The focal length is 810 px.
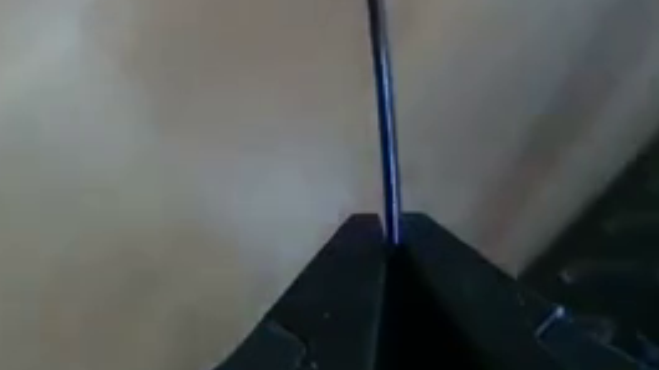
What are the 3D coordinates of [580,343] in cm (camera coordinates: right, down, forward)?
(2.1, 1.3, 7.0)

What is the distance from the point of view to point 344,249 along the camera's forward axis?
91 millimetres

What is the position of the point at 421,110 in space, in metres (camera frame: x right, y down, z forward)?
(0.018, -0.015, 0.158)

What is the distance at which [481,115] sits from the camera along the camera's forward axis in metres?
0.16

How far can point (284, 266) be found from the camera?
14.5 cm

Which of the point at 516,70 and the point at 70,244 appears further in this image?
the point at 516,70

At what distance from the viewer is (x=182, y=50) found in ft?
0.45

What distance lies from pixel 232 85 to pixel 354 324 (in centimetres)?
7.8

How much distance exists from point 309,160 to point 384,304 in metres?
0.07

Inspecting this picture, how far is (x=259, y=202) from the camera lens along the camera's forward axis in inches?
5.64

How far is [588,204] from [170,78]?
0.09 m

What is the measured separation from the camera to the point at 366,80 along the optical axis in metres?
0.15

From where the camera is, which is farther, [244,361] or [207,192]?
[207,192]

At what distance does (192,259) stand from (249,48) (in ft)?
0.13

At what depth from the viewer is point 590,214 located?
0.17 m

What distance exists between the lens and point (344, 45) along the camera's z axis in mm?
152

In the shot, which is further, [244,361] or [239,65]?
[239,65]
